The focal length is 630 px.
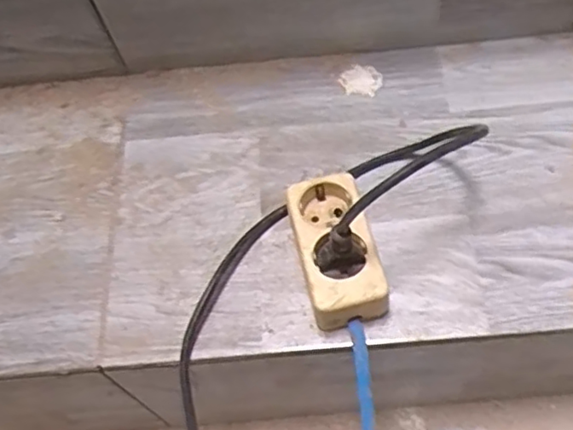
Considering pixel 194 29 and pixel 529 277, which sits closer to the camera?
pixel 529 277

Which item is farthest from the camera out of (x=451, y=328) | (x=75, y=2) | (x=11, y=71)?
(x=11, y=71)

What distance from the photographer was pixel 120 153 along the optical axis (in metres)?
0.555

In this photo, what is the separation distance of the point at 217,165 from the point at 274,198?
2.29 inches

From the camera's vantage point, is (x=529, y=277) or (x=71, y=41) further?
(x=71, y=41)

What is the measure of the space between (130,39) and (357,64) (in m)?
0.201

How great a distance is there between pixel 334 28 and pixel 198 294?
0.257 metres

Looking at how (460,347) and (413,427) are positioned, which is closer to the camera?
(460,347)

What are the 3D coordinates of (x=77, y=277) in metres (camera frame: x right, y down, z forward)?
(-0.159, 0.049, 0.498)

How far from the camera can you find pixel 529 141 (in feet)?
1.669

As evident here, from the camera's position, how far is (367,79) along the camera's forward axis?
1.857 feet

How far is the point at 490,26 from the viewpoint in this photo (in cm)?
55.9

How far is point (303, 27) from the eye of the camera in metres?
0.554

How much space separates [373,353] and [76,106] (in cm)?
34.3

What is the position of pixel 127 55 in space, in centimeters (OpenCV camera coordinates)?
(-14.1, -14.3, 59.3)

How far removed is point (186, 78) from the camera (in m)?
0.585

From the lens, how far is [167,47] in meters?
0.580

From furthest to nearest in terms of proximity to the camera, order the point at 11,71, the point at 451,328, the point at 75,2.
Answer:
the point at 11,71 → the point at 75,2 → the point at 451,328

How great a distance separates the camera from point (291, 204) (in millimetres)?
457

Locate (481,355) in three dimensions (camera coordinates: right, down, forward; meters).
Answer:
(0.147, 0.106, 0.463)

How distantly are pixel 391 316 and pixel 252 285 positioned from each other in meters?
0.107

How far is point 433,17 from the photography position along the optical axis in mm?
547

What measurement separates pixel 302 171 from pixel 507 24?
0.744 feet
